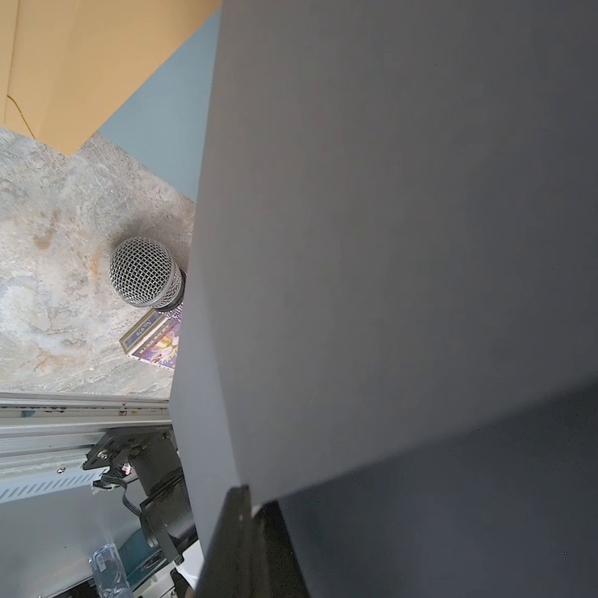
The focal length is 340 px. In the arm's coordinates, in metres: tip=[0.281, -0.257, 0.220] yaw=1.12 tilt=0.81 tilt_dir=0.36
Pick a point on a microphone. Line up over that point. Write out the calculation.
Microphone: at (146, 274)
Going straight down, the gripper lands at: (25, 136)
Offset right in the picture: about 0.025 m
Offset up in the picture: about -0.093 m
Picture right, in the arm's axes = (cos(yaw), sin(yaw)) = (cos(1.12), sin(1.12)) = (0.436, 0.900)
Picture up, in the arm's axes = (-sin(yaw), cos(yaw)) = (-0.900, 0.436)
Move = offset right * picture right + offset up * picture up = 0.025 * (0.436, 0.900) + (-0.093) * (-0.900, 0.436) = (0.095, -0.018) m
Target = tip + move = (0.281, -0.257) + (0.095, -0.018) = (0.376, -0.275) m
Length of the move = sqrt(0.095^2 + (-0.018)^2) = 0.097 m
Lined up before moving (within 0.02 m)? 0.097 >= 0.02, so no
